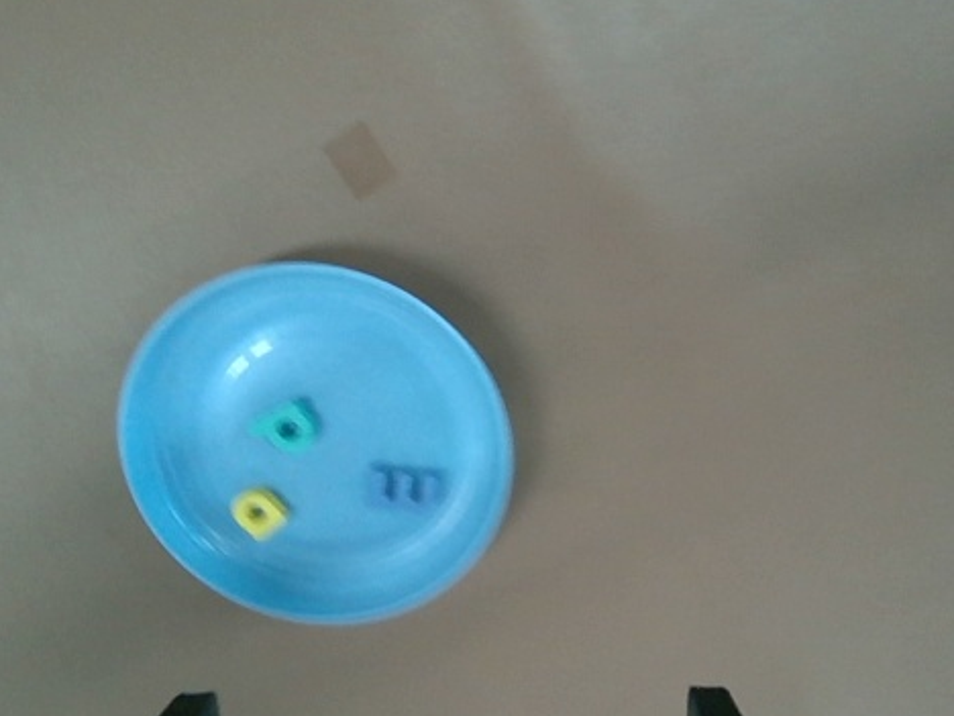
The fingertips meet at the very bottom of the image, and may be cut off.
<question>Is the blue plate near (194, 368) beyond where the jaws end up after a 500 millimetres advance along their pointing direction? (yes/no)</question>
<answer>no</answer>
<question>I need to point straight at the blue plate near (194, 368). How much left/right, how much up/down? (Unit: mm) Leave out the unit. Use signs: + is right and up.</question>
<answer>[-150, +60]</answer>
